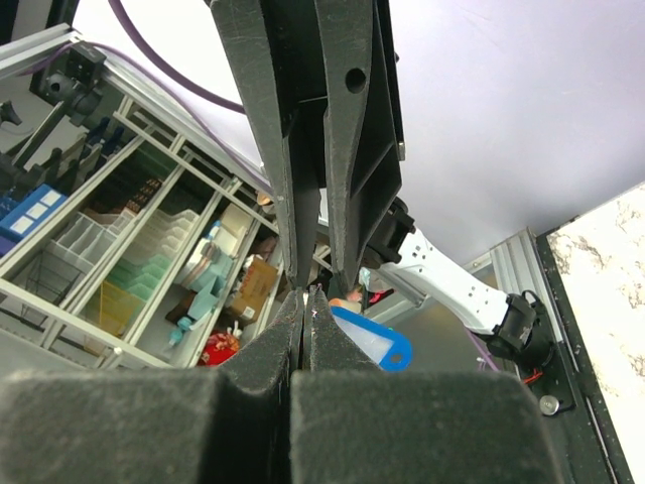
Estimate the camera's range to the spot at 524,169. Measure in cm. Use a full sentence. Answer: The estimated depth of the spot at 524,169 from the camera is 75 cm.
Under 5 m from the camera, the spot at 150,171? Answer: Yes
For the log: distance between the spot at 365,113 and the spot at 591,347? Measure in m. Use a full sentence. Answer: From the spot at 365,113 to the spot at 591,347 it is 0.61 m.
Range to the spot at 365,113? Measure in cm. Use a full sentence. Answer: The z-distance from the camera to the spot at 365,113 is 17 cm.
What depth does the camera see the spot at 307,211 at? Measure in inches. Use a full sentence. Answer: The camera sees the spot at 307,211 at a depth of 7 in.
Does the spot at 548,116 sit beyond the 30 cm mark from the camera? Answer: Yes
